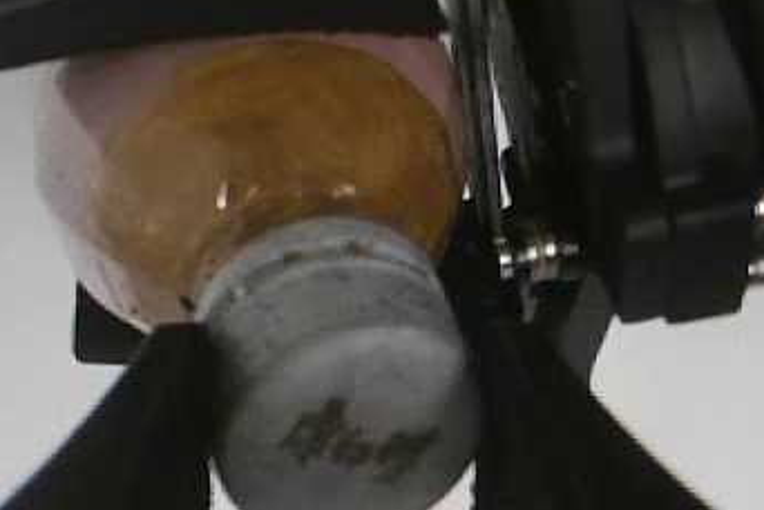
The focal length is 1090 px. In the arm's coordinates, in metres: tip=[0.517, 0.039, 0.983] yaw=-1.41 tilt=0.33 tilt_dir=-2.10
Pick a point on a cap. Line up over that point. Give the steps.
Cap: pixel (336, 403)
Spot straight below the gripper: (350, 412)
Error right in the image ≈ -0.005 m
Error up in the image ≈ 0.014 m
Image right, in the arm's axes = (cos(yaw), sin(yaw)) = (cos(-1.41), sin(-1.41)) = (0.160, -0.987)
Image up, in the arm's axes = (-sin(yaw), cos(yaw)) = (0.987, 0.160)
Move = error right × image right + error up × image up = -0.005 × (0.160, -0.987) + 0.014 × (0.987, 0.160) = (0.013, 0.007) m
Target = tip + move = (0.517, 0.039) + (0.013, 0.007) = (0.530, 0.046) m
Distance to move = √(0.013² + 0.007²) = 0.015 m
Lined up before the move (within 0.02 m)? 0.015 < 0.02, so yes
